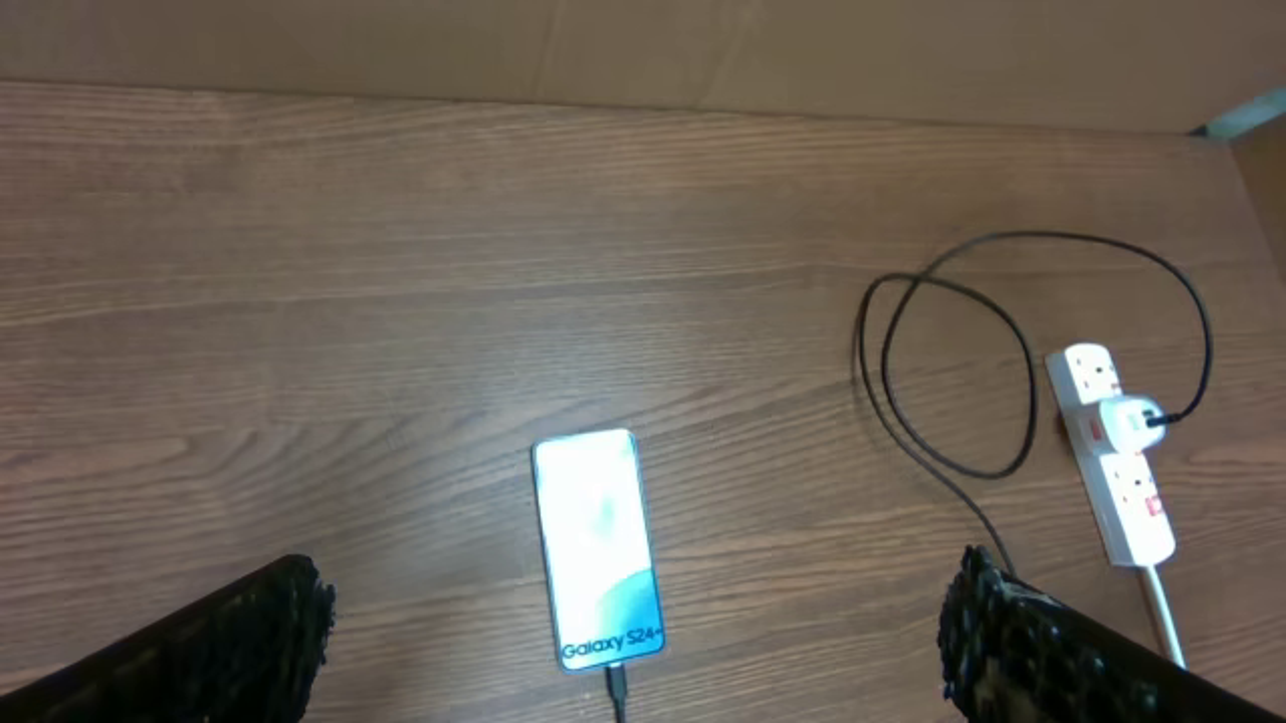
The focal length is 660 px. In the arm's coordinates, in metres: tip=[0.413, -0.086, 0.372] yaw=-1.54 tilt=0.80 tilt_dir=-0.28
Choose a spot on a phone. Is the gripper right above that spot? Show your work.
Phone: pixel (605, 599)
Spot straight below the gripper: (468, 566)
Error right in the image ≈ 0.094 m
Error up in the image ≈ -0.021 m
Image right, in the arm's axes = (cos(yaw), sin(yaw)) = (cos(-1.54), sin(-1.54)) = (0.031, -1.000)
Image up, in the arm's axes = (-sin(yaw), cos(yaw)) = (1.000, 0.031)
Move = error right × image right + error up × image up = 0.094 × (0.031, -1.000) + (-0.021) × (1.000, 0.031) = (-0.018, -0.095) m
New position = tip + move = (0.413, -0.086) + (-0.018, -0.095) = (0.395, -0.181) m
Distance to move = √((-0.018)² + (-0.095)²) = 0.097 m
Lined up (within 0.02 m)? 0.097 ≥ 0.02, so no
